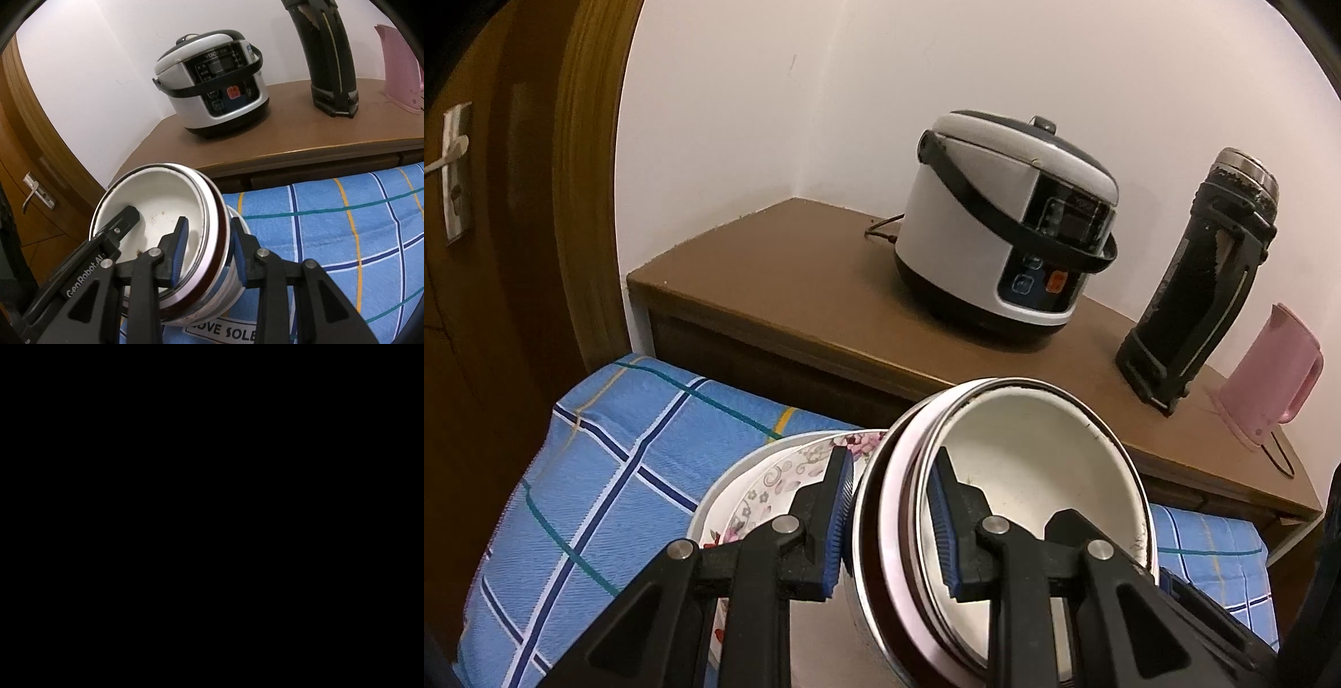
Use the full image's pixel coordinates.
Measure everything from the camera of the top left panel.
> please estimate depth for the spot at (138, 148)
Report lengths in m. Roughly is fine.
It's about 0.51 metres away.
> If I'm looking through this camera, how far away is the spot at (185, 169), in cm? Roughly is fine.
Somewhere near 11 centimetres.
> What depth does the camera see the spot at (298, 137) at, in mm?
Estimated at 226 millimetres.
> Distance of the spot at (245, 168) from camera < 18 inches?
Yes
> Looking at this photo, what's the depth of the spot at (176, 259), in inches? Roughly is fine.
Maybe 3 inches.
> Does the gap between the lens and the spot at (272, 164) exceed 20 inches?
No
